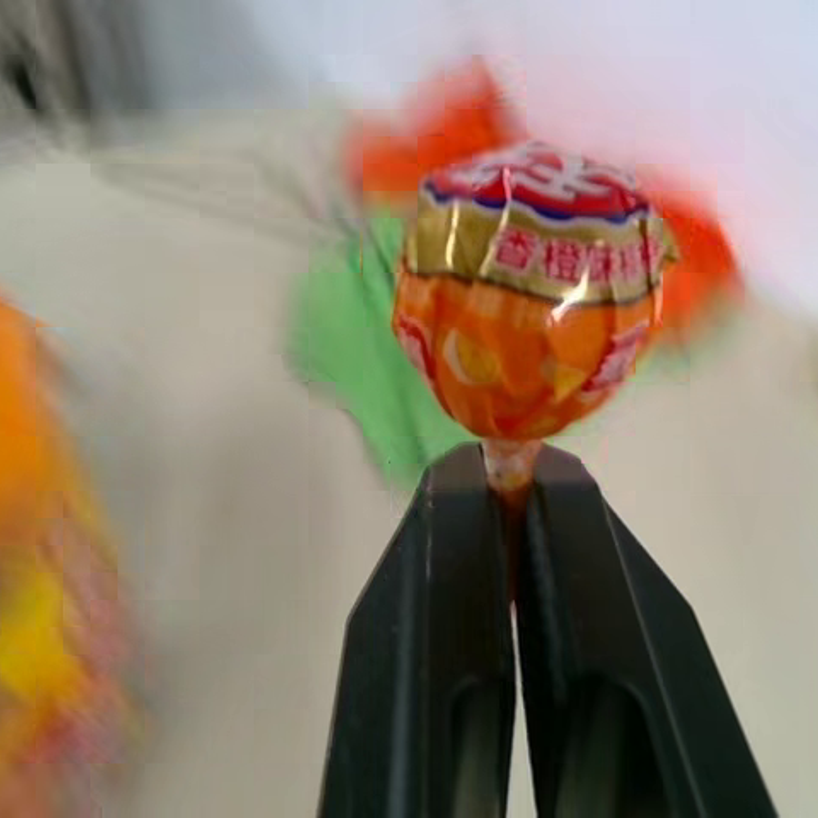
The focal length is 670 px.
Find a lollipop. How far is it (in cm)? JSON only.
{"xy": [537, 247], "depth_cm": 7.0}
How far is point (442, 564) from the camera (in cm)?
6.7
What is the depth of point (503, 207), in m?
0.07
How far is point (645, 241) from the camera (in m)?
0.07
